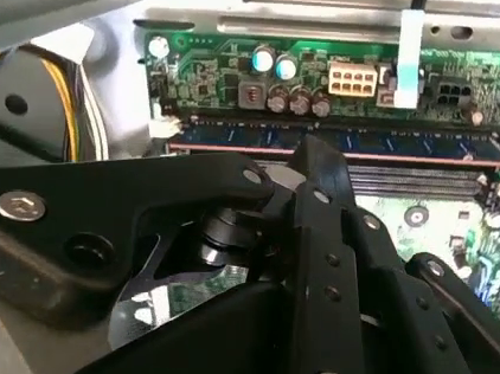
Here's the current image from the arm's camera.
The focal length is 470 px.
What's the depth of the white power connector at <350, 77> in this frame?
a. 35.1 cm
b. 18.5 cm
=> b
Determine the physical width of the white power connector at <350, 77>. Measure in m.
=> 0.013 m.
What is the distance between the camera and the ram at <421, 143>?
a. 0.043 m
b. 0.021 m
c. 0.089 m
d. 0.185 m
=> d
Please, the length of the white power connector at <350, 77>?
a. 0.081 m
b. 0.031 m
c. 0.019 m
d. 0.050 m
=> c
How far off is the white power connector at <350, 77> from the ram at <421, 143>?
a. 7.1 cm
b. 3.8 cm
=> b
